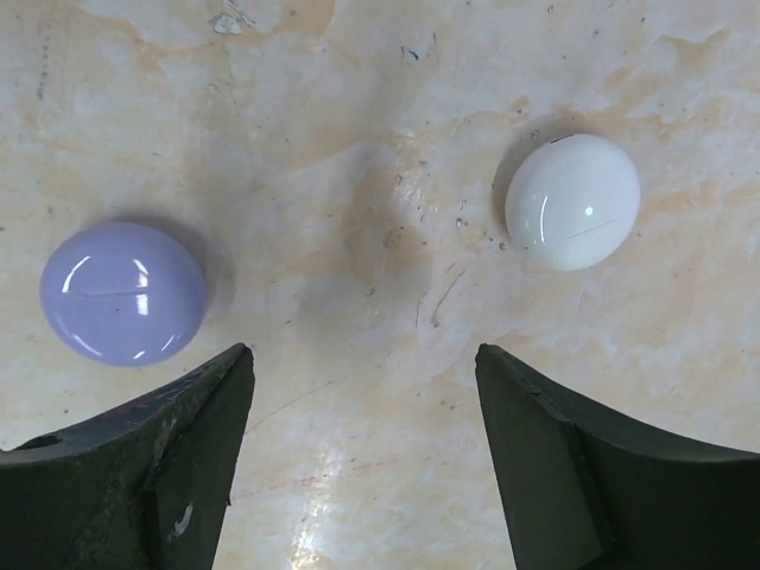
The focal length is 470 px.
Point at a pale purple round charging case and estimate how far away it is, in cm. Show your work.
Location: (122, 287)
Edges: (69, 239), (179, 349)
Size in the image = sqrt((179 - 69)**2 + (349 - 239)**2) = 156 px
Physical size ~ 4.7 cm
Depth = focal length * physical size / size in the image = 470 * 4.7 / 156 = 14.2 cm
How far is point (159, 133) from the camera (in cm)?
14.7
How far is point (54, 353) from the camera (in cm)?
16.6
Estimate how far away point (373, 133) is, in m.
0.16
